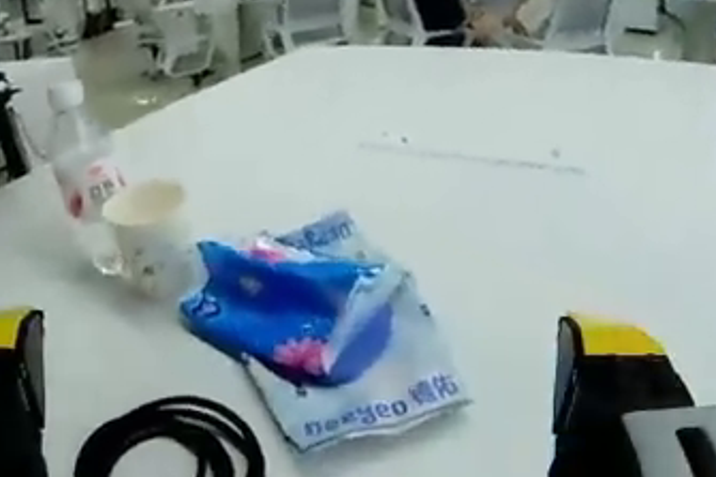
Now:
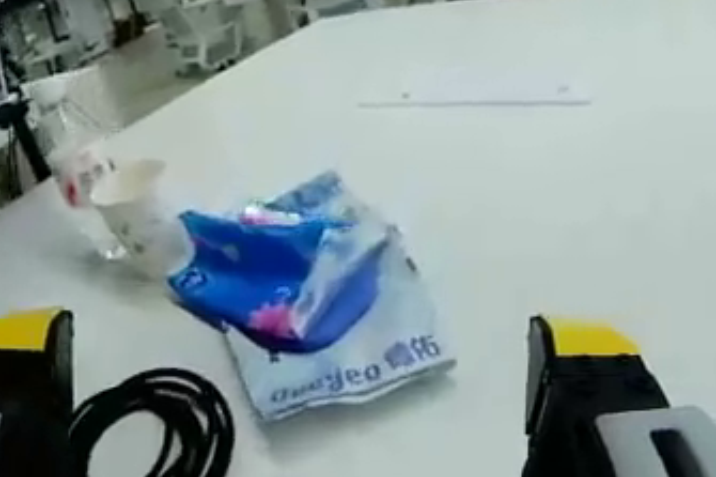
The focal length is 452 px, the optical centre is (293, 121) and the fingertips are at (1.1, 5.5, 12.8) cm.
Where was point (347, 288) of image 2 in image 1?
[368, 328]
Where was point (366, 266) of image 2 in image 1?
[384, 308]
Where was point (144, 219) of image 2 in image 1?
[161, 243]
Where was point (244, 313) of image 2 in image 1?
[268, 346]
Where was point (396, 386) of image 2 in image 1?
[422, 420]
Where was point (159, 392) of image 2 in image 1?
[179, 419]
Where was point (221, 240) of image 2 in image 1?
[241, 273]
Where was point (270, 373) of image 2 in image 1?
[299, 406]
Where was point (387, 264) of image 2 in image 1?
[400, 306]
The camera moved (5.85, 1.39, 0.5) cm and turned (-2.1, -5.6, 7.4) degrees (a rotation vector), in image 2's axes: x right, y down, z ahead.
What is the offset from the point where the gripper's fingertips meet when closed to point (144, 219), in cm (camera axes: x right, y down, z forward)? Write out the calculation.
Same point in image 1: (161, 243)
Lens distortion: small
Corrected for the turn = (161, 243) rotated by (2.1, 5.6, -7.4) degrees = (224, 236)
Parallax in x = 224 - 144 = 80 px
Pixels from centre = 224 - 293 = -69 px
Depth = (focal length · move right - pixels from centre · move ahead) / parallax = (452 · 5.85 - (-69) · 0.5) / 80 = (2644.2 - (-34.5)) / 80 = 2678.7 / 80 = 33.5 cm
Right of the camera ≈ -11.7 cm
Down from the camera ≈ 7.6 cm
Offset = (right, down, depth) - fingertips = (-11.7, 7.6, 33.5) - (1.1, 5.5, 12.8) = (-12.8, 2.1, 20.7) cm
Is that point where the fingertips would close? no
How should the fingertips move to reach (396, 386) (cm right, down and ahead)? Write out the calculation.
Same point in image 1: (422, 420)
Lens distortion: too large to triangulate
Depth by eye ≈ 18.5 cm
Right of the camera ≈ 4.9 cm
Down from the camera ≈ 12.6 cm
Offset = (right, down, depth) - fingertips = (4.9, 12.6, 18.5) - (1.1, 5.5, 12.8) = (3.8, 7.1, 5.7) cm
Is that point where the fingertips would close? no
